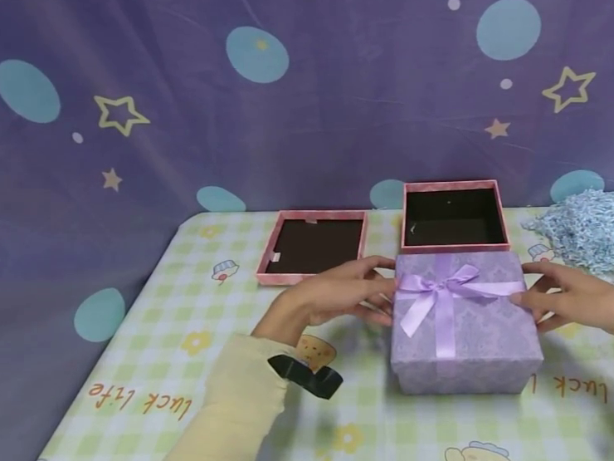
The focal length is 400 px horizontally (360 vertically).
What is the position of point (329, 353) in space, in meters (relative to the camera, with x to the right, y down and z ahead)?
(0.030, 0.182, 0.535)

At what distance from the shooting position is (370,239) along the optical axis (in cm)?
66.8

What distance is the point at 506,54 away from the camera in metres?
0.440

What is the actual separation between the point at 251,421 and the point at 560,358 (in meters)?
0.367

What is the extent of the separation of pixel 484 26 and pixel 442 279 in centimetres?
32.7

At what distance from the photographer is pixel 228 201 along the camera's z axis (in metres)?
0.768

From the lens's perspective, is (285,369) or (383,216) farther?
(383,216)

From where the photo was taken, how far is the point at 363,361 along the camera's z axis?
1.682ft

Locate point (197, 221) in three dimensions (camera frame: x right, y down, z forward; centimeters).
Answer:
(-19.0, -1.7, 78.8)

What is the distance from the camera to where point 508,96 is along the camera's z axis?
484 mm

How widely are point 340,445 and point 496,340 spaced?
0.226m

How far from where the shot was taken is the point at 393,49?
1.563 ft

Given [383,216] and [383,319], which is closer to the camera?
[383,319]

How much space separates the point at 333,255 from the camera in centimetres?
69.3

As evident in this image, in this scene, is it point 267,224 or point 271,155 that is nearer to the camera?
point 271,155

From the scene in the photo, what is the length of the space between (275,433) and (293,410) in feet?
0.104

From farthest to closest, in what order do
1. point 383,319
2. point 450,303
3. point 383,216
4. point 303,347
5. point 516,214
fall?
point 383,216 → point 516,214 → point 303,347 → point 383,319 → point 450,303

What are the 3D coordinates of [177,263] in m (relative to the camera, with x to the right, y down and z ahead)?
(-0.206, 0.061, 0.726)

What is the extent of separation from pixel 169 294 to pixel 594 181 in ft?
2.335

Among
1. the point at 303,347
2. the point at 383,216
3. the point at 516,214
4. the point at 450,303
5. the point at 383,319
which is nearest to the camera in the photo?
the point at 450,303

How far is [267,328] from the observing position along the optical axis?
1.274 ft

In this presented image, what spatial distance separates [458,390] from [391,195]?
1.215 feet

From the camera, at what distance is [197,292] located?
667 millimetres
